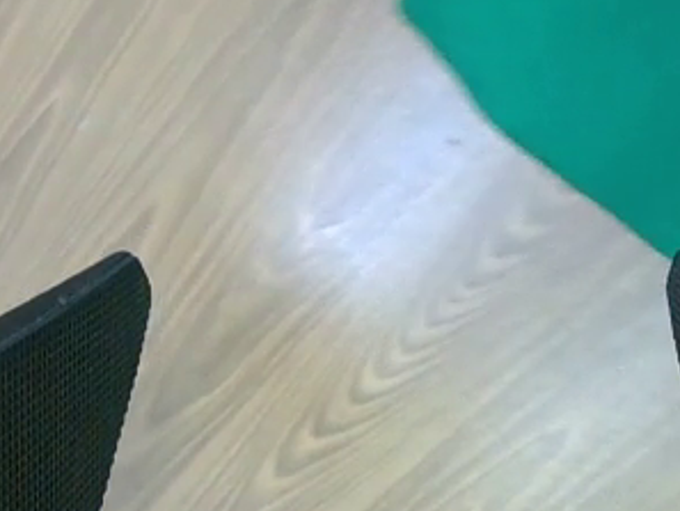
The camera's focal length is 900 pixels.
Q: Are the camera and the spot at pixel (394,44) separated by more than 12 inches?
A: yes
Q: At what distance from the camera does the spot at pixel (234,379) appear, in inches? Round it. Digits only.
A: 18
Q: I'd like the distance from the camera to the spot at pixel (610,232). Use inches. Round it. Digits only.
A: 14
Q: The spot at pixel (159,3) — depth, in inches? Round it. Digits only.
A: 16
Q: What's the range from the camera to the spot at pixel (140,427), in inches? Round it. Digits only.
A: 20
